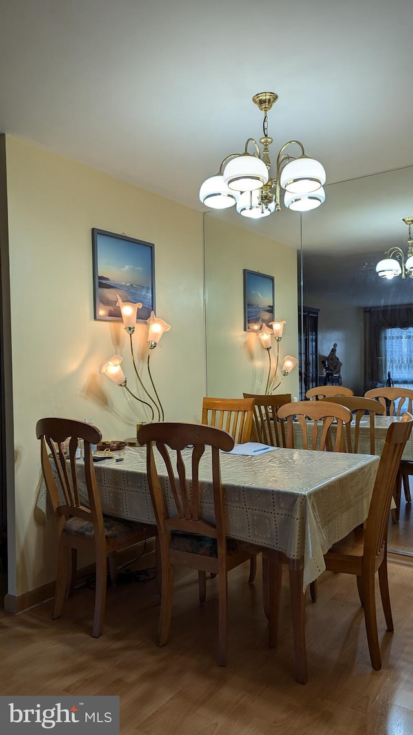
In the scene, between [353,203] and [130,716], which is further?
[353,203]

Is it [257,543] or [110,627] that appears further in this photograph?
[110,627]

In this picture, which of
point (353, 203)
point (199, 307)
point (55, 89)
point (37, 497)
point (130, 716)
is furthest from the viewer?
point (199, 307)

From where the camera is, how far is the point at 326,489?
2100 mm

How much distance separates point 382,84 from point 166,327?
1.93 metres

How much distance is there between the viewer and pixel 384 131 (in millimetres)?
2791

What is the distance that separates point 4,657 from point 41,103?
99.0 inches

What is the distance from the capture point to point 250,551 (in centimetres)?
221

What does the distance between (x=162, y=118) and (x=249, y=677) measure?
2574mm

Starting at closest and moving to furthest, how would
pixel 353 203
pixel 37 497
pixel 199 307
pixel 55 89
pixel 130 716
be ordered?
pixel 130 716 < pixel 55 89 < pixel 37 497 < pixel 353 203 < pixel 199 307

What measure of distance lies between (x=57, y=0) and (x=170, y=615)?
2.44 metres

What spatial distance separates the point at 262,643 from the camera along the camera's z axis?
231cm

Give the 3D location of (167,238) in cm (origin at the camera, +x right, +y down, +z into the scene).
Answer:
(-29, -97, 391)

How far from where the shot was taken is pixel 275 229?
3979 mm

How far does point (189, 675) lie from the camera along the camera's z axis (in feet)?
6.84

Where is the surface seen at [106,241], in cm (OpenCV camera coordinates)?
(-64, -81, 333)

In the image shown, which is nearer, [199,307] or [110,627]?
[110,627]

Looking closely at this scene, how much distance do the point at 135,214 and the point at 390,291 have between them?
1.80 metres

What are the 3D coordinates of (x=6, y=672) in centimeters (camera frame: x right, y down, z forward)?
(-82, 125, 213)

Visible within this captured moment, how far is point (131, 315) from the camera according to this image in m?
3.33

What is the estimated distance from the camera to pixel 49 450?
2.86 metres

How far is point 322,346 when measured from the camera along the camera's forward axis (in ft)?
12.3

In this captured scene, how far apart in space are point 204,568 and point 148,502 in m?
0.41
